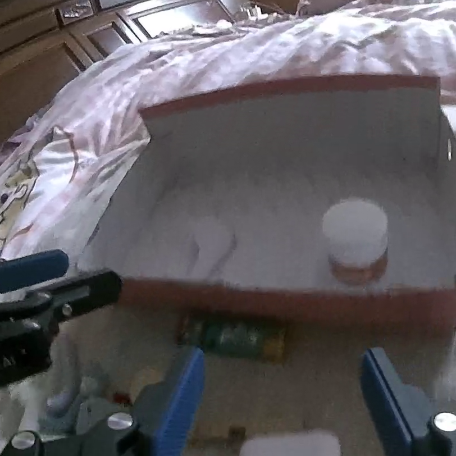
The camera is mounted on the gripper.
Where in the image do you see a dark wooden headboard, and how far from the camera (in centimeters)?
(70, 23), 84 cm

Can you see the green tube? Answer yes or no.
yes

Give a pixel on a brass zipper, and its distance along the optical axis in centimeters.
I can't tell, because I don't see any brass zipper.

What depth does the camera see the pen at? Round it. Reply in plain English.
I'd need a view that shows the pen, and this one doesn't.

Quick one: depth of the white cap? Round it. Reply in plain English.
That's 19 cm.

